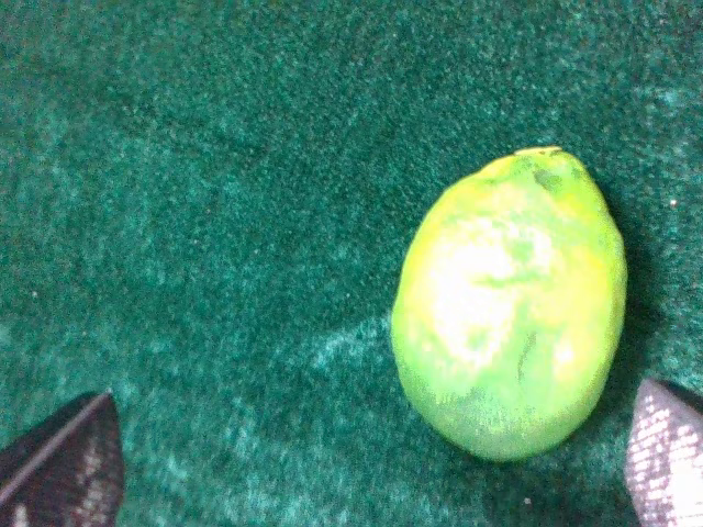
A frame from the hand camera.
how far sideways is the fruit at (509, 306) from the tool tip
right: 0.032m

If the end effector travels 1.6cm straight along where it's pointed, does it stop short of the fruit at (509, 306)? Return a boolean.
true

